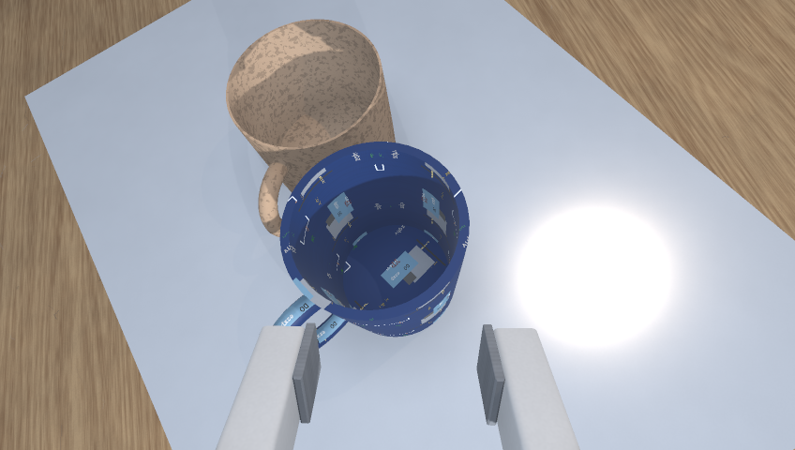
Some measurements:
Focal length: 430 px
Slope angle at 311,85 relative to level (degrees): 89°
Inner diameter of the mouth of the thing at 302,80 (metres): 0.084 m
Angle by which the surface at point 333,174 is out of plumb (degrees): 2°
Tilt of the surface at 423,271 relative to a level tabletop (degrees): 0°
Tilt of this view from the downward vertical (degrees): 22°
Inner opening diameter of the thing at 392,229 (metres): 0.075 m
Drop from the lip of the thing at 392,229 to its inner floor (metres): 0.086 m
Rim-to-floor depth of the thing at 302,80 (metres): 0.073 m
